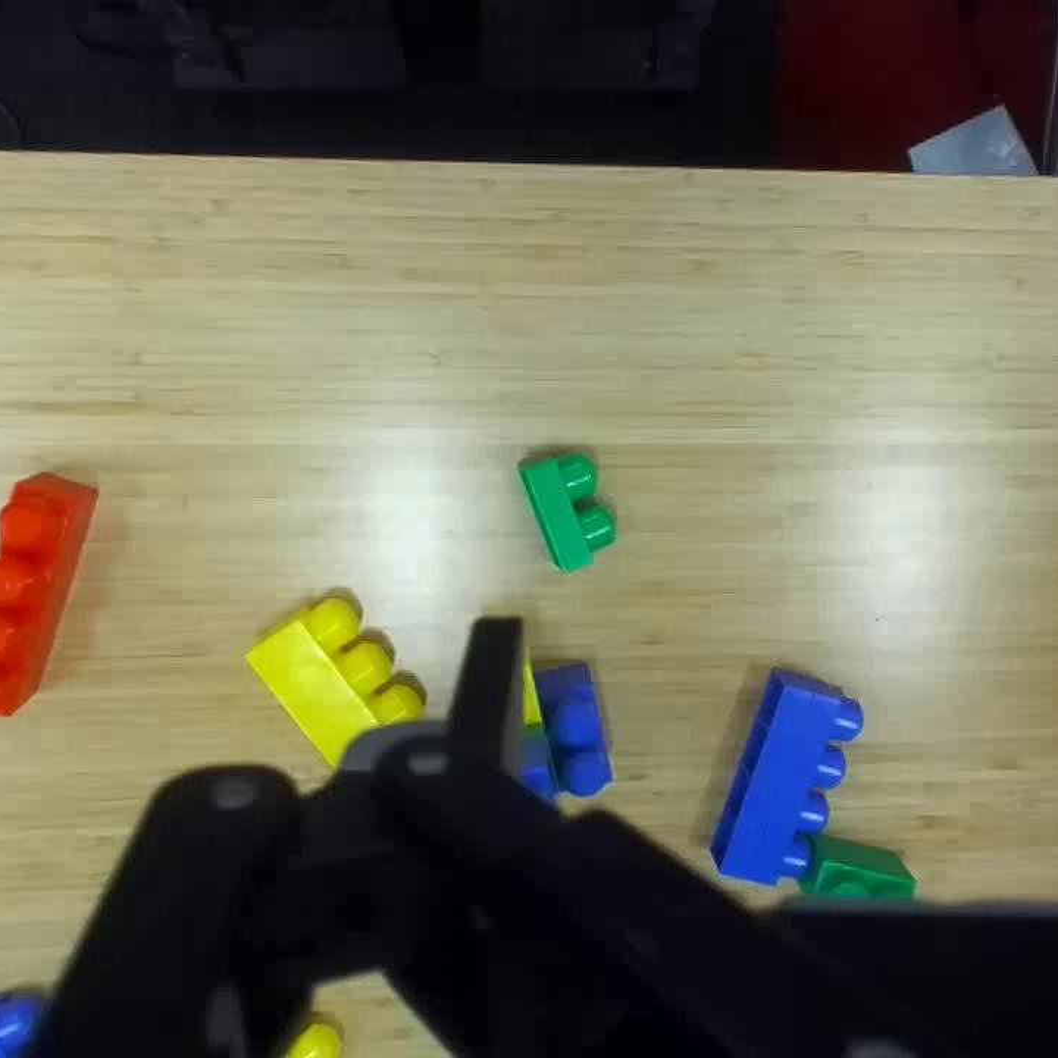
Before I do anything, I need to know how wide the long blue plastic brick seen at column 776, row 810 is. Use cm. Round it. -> 6 cm
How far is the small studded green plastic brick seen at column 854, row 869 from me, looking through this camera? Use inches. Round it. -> 26 in
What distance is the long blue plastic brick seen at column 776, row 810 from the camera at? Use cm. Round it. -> 65 cm
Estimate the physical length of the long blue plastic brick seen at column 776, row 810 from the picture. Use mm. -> 131 mm
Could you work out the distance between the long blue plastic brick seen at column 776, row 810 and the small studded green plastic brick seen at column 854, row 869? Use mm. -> 60 mm
